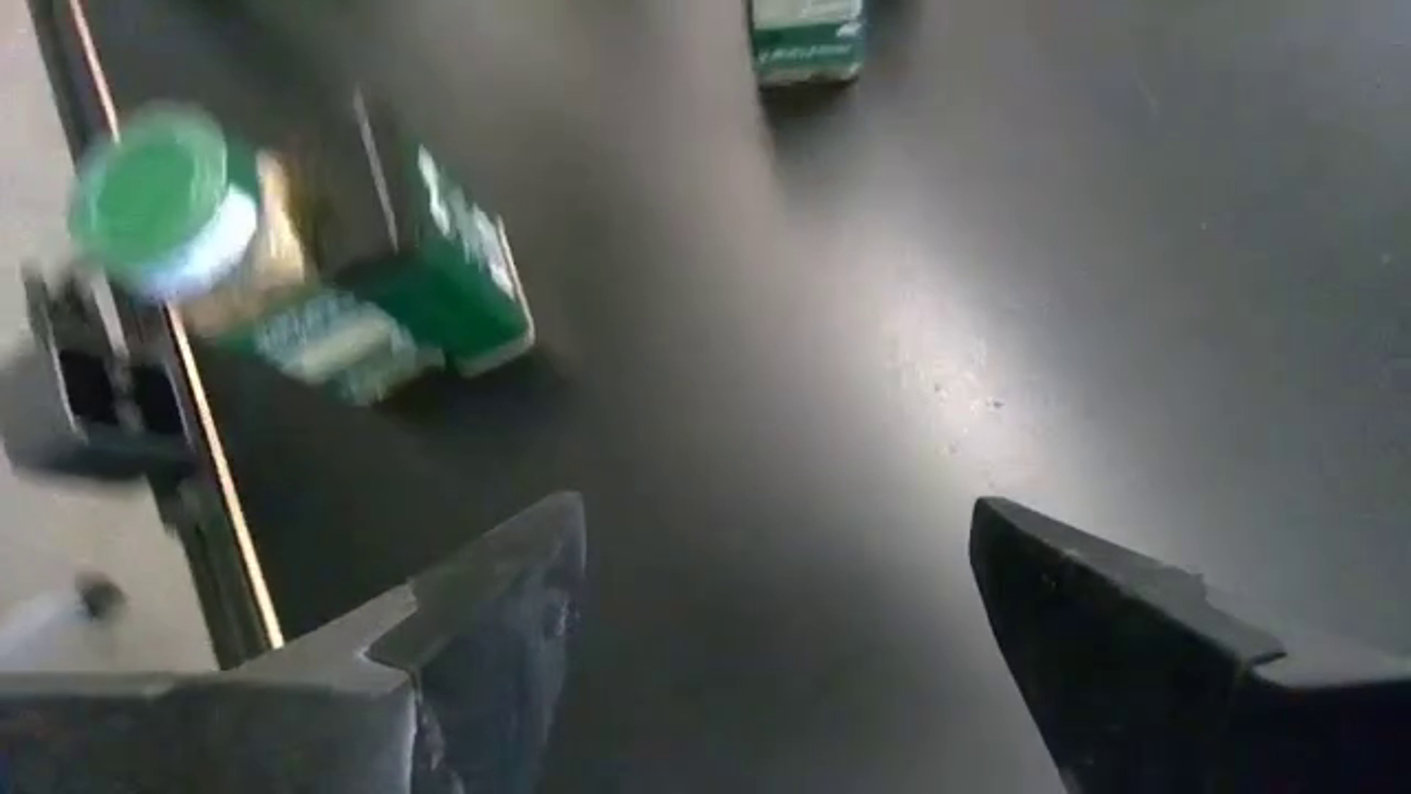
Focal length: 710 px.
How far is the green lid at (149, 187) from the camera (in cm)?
18.2
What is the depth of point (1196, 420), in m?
0.233
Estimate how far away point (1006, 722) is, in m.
0.221
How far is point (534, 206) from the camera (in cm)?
29.8
